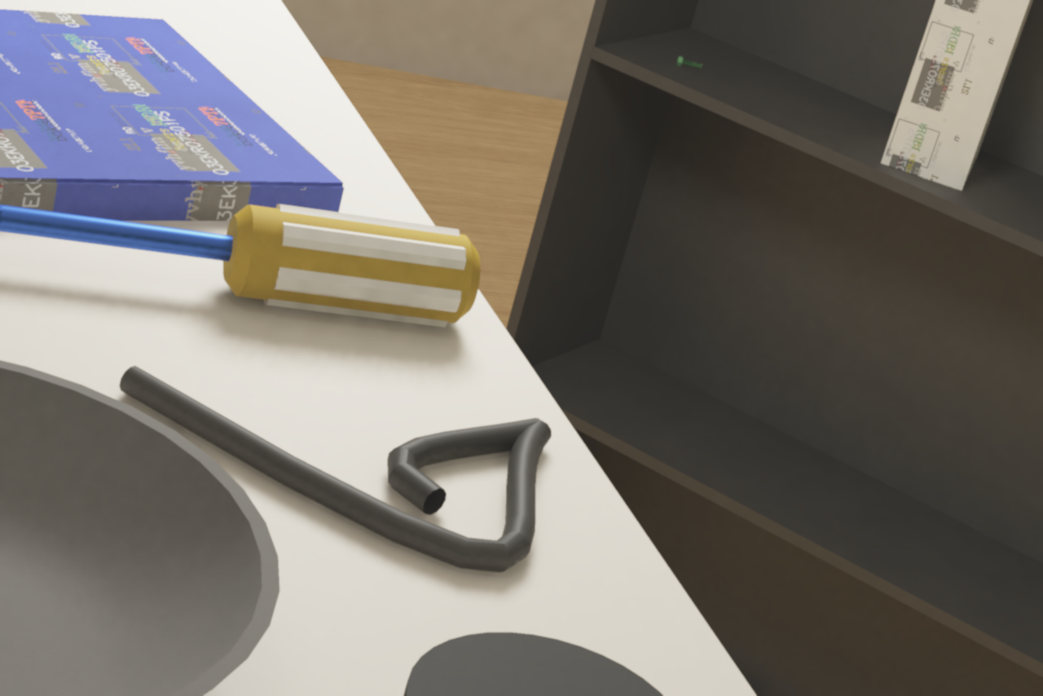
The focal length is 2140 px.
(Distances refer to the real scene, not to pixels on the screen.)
How far do you reckon the spot at pixel (275,104) is from the spot at pixel (293,596)?
=> Measured point to point, the spot at pixel (275,104) and the spot at pixel (293,596) are 26.8 centimeters apart.
please estimate depth for the spot at pixel (758,19)
=> Along the camera's viewing axis, the spot at pixel (758,19) is 172.7 centimeters out.
Kindly provide the distance between the spot at pixel (264,314) and the screwdriver seen at (303,258).
=> A string stretched from the spot at pixel (264,314) to the screwdriver seen at (303,258) would measure 1.7 centimeters.
Given the spot at pixel (293,596) and the screwdriver seen at (303,258), return the one farther from the camera.
=> Depth comparison of the spot at pixel (293,596) and the screwdriver seen at (303,258): the farther is the screwdriver seen at (303,258).
Guess how far the spot at pixel (765,240) is from the lens.
=> From the lens, the spot at pixel (765,240) is about 176.7 centimeters away.
Need the closer of the spot at pixel (112,63) and the spot at pixel (264,314) to the camera.
=> In the depth comparison of the spot at pixel (112,63) and the spot at pixel (264,314), the closer one is the spot at pixel (264,314).
How much distance lies between the spot at pixel (765,240) and the spot at pixel (1031,649), point to point?
=> Going straight from the spot at pixel (765,240) to the spot at pixel (1031,649) covers 40.9 centimeters.
